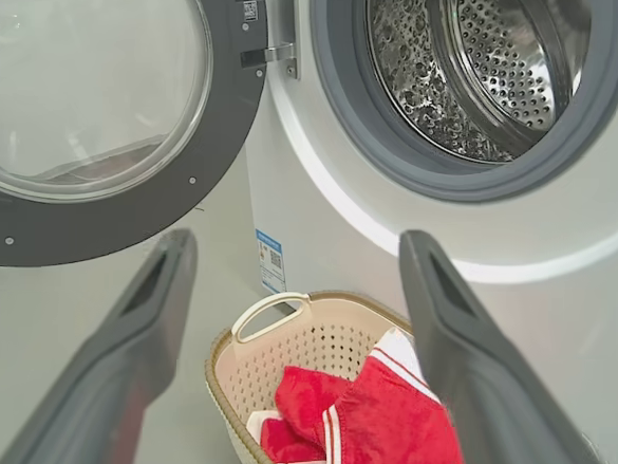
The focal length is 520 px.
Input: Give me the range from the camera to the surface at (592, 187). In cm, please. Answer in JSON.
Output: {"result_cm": 41.0}
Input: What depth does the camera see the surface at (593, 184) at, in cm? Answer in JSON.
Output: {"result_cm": 40.9}
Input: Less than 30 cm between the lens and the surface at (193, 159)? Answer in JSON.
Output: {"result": false}
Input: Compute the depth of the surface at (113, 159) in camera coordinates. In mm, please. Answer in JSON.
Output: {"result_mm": 516}
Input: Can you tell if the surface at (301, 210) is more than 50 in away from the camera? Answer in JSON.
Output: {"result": false}
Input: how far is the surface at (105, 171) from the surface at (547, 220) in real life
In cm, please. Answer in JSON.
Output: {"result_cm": 41.4}
